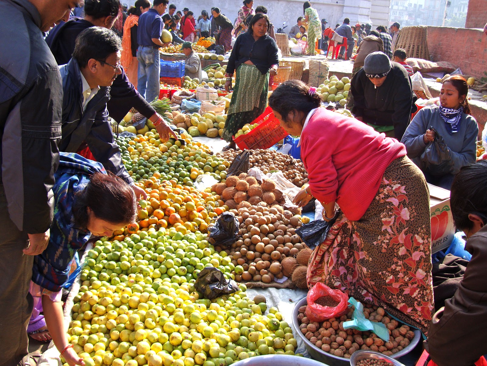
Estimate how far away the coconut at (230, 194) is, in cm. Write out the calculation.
Edges: (223, 190), (237, 190)
Physical size ≈ 15.6 cm
Size in pixels = 237 - 223 = 14 px
Focal length ≈ 370 px
Distance = focal length · physical size / size in pixels = 370 · 15.6 / 14 = 412.3 cm
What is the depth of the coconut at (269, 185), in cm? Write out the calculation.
Edges: (260, 185), (275, 185)
Physical size ≈ 15.7 cm
Size in pixels = 275 - 260 = 15 px
Distance = focal length · physical size / size in pixels = 370 · 15.7 / 15 = 387.3 cm
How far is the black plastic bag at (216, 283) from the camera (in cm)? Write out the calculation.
Edges: (202, 269), (234, 292)
Physical size ≈ 27.4 cm
Size in pixels = √((234 - 202)² + (292 - 269)²) = 39 px
Distance = focal length · physical size / size in pixels = 370 · 27.4 / 39 = 259.9 cm
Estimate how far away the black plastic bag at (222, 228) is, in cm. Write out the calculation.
Edges: (227, 211), (227, 245)
Physical size ≈ 30.0 cm
Size in pixels = 245 - 211 = 34 px
Distance = focal length · physical size / size in pixels = 370 · 30.0 / 34 = 326.5 cm
